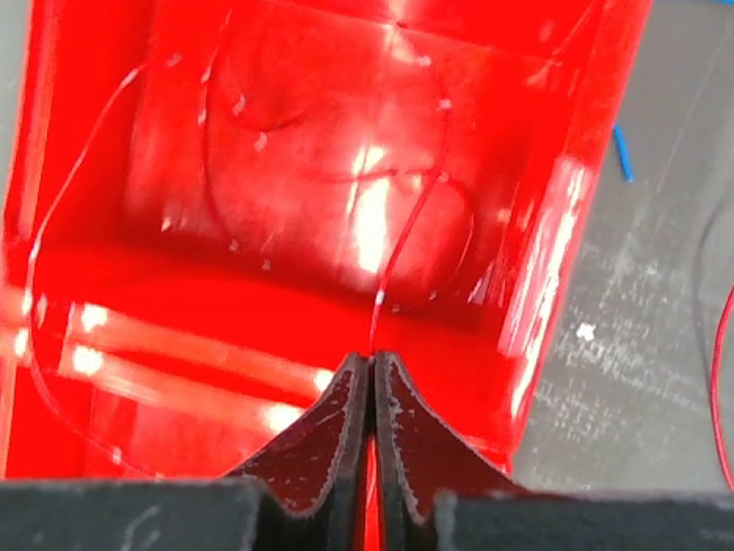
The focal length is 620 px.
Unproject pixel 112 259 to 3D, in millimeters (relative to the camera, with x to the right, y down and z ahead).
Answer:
(-88, -5, 215)

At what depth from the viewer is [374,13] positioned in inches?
8.21

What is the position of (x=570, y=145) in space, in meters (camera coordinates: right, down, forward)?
(0.045, -0.029, 0.135)

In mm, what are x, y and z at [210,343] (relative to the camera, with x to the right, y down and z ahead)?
(-40, 17, 158)

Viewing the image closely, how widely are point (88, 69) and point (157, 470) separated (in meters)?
0.154

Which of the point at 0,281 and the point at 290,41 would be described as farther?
the point at 290,41

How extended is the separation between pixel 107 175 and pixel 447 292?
130 millimetres

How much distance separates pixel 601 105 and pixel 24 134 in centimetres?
17.1

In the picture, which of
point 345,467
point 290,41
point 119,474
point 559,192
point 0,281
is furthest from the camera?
point 119,474

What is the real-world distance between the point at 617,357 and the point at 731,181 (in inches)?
2.82

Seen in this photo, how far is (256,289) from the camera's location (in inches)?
8.65

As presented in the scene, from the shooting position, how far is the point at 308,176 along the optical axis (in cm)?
22.6

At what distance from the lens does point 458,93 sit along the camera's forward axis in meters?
0.212

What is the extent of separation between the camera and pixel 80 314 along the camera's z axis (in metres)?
0.162

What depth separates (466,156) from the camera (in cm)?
21.5

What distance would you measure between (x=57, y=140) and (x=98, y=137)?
0.019 m

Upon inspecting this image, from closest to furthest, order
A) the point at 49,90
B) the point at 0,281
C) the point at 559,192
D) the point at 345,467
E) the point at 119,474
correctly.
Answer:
the point at 345,467 < the point at 559,192 < the point at 0,281 < the point at 49,90 < the point at 119,474

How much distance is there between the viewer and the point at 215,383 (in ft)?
0.518

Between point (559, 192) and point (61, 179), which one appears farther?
point (61, 179)

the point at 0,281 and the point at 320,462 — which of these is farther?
the point at 0,281

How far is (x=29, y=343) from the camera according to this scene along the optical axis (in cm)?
16.3

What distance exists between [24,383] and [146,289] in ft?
0.207

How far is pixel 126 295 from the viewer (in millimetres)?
179
